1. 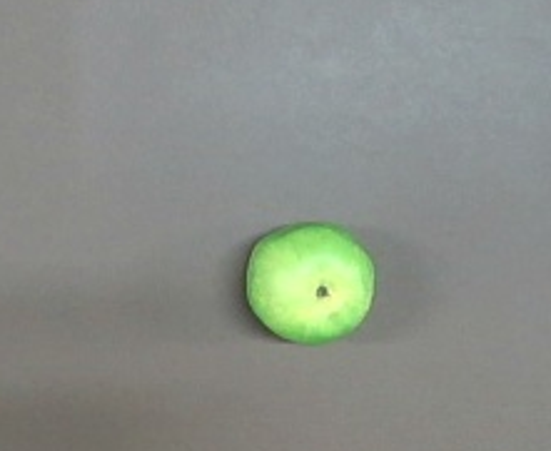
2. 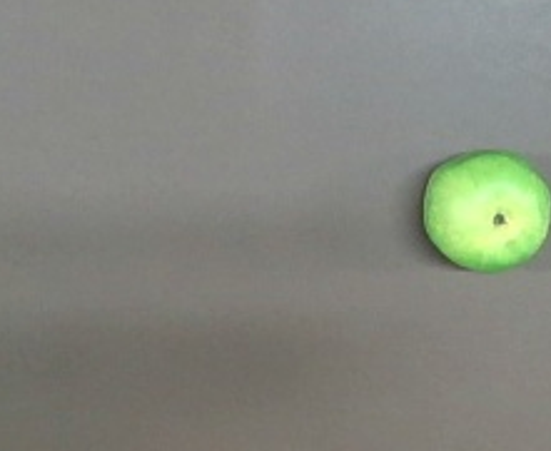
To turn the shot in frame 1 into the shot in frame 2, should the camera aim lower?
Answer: yes
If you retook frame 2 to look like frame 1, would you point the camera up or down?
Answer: up
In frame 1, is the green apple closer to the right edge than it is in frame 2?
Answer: no
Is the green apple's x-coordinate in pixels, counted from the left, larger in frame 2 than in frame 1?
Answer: yes
